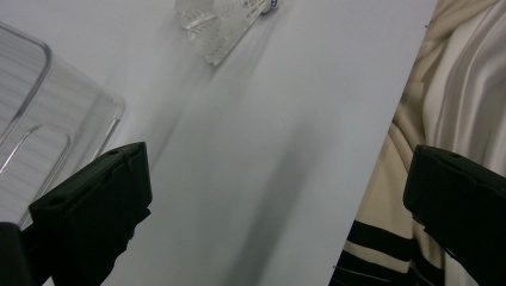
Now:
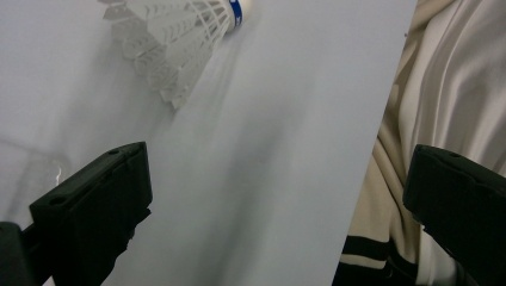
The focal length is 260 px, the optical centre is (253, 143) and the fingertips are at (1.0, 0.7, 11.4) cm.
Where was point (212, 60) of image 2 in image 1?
[249, 35]
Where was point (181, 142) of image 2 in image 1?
[217, 99]
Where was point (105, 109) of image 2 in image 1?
[160, 65]
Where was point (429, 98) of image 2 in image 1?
[453, 92]
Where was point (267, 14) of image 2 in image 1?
[300, 3]
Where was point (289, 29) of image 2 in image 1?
[317, 15]
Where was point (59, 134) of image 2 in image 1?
[122, 81]
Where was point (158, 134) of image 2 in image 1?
[198, 89]
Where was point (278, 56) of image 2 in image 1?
[306, 36]
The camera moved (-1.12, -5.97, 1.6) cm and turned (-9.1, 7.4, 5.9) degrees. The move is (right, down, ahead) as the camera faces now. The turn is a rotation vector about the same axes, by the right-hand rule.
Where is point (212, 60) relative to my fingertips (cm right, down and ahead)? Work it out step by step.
Match in image 1: (249, 35)
Lens distortion: small
Corrected for the turn = (249, 35) rotated by (9.1, -7.4, -5.9) degrees = (199, -16)
Disparity in y = -16 - 60 = -76 px
Pixels from centre = -16 - 143 = -159 px
Depth = (focal length × move down - pixels from centre × move ahead) / disparity = (260 × (-5.97) - (-159) × 1.6) / (-76) = (-1552.2 - (-254.4)) / (-76) = -1297.8 / (-76) = 17.1 cm
Right of the camera = (x - centre x) × depth / focal length = (212 - 253) × 17.1 / 260 = -2.7 cm
Down from the camera = (y - centre y) × depth / focal length = (60 - 143) × 17.1 / 260 = -5.5 cm
Offset = (right, down, depth) - fingertips = (-2.7, -5.5, 17.1) - (1.0, 0.7, 11.4) = (-3.7, -6.2, 5.7) cm
Is that point where the fingertips would close? no
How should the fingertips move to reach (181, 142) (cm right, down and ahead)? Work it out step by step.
Match in image 1: (217, 99)
Lens distortion: small
Corrected for the turn = (217, 99) rotated by (9.1, -7.4, -5.9) degrees = (173, 59)
Disparity in y = 59 - 142 = -83 px
Pixels from centre = 59 - 143 = -84 px
Depth = (focal length × move down - pixels from centre × move ahead) / disparity = (260 × (-5.97) - (-84) × 1.6) / (-83) = (-1552.2 - (-134.4)) / (-83) = -1417.8 / (-83) = 17.1 cm
Right of the camera = (x - centre x) × depth / focal length = (181 - 253) × 17.1 / 260 = -4.7 cm
Down from the camera = (y - centre y) × depth / focal length = (142 - 143) × 17.1 / 260 = -0.1 cm
Offset = (right, down, depth) - fingertips = (-4.7, -0.1, 17.1) - (1.0, 0.7, 11.4) = (-5.7, -0.8, 5.7) cm
Is that point where the fingertips would close? no
